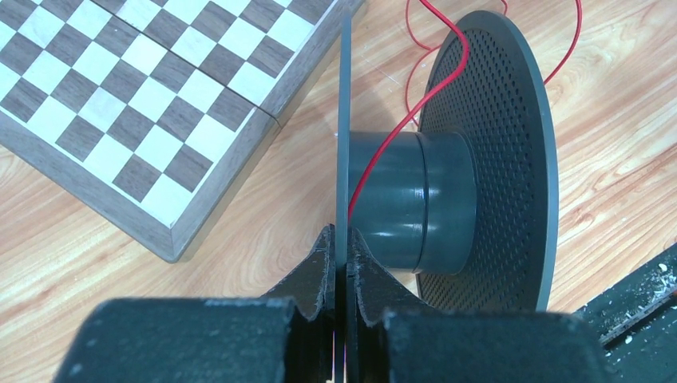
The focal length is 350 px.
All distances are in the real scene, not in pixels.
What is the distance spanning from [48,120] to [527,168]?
359mm

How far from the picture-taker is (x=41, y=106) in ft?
0.946

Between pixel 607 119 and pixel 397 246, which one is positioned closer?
pixel 397 246

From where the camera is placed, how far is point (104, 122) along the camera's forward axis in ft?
0.938

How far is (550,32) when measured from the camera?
1.060 feet

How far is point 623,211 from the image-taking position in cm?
29.8

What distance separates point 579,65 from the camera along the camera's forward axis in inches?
12.51

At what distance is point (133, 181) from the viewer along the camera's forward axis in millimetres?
279

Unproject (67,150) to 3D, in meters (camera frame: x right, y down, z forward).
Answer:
(-0.230, -0.037, 0.283)

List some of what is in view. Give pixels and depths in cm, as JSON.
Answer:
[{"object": "spool", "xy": [407, 199], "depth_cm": 18.0}]

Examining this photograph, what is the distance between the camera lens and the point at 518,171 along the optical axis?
14.1 centimetres

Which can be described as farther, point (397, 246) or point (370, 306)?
point (397, 246)

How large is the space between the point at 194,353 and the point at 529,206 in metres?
0.133

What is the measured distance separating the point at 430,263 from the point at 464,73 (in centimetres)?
10.7

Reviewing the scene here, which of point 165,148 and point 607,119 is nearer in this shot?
point 165,148

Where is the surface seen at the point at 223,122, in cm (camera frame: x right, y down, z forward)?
(-10.0, -6.0, 28.5)

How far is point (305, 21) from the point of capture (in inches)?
11.74

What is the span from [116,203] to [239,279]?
115mm
